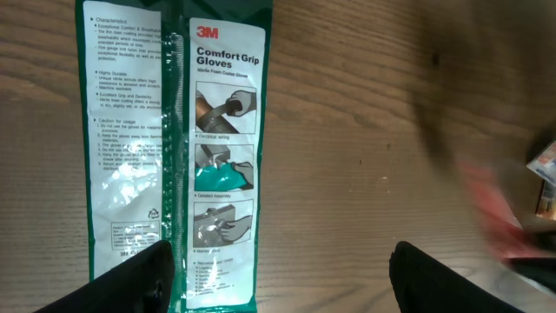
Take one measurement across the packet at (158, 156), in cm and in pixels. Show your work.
Actual span ≈ 13.2 cm
Endpoints: (85, 156), (261, 156)
Apparent span = 261 - 85 = 176 px
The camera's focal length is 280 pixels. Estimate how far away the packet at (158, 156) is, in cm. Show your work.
Depth = focal length × actual span / apparent span = 280 × 13.2 / 176 = 21.0 cm
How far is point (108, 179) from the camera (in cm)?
21.0
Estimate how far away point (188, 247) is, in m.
0.23
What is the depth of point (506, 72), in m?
0.34
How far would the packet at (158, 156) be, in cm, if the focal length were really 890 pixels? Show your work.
Depth = focal length × actual span / apparent span = 890 × 13.2 / 176 = 66.8 cm
